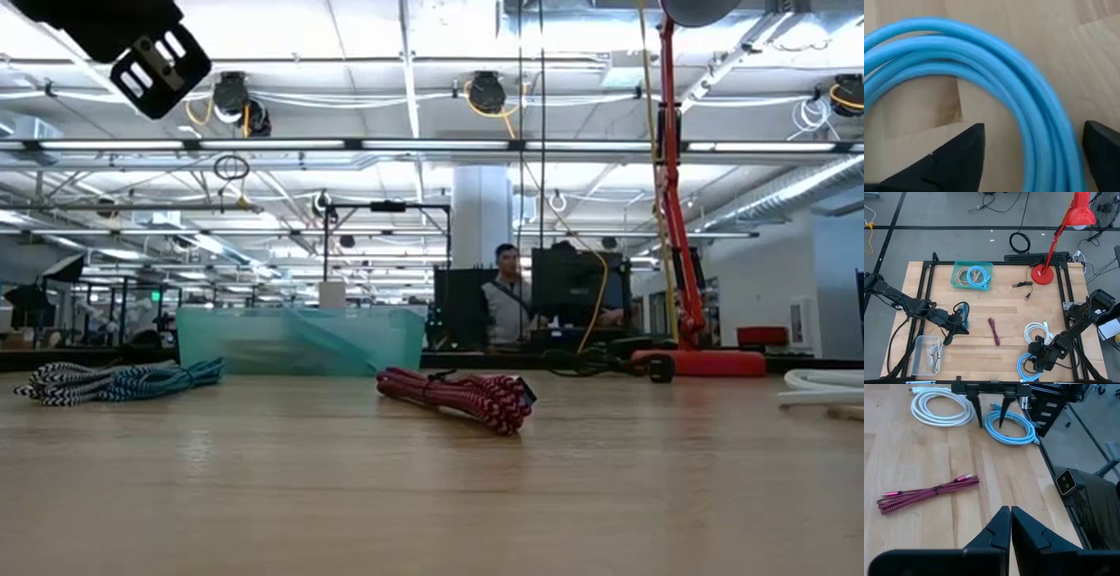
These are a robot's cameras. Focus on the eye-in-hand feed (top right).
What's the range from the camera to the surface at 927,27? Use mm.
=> 103
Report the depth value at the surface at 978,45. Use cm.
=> 9.8
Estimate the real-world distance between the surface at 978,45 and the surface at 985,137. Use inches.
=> 1.5
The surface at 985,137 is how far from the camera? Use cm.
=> 10.4
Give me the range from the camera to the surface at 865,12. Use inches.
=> 4.8
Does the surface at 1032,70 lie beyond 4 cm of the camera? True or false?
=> true
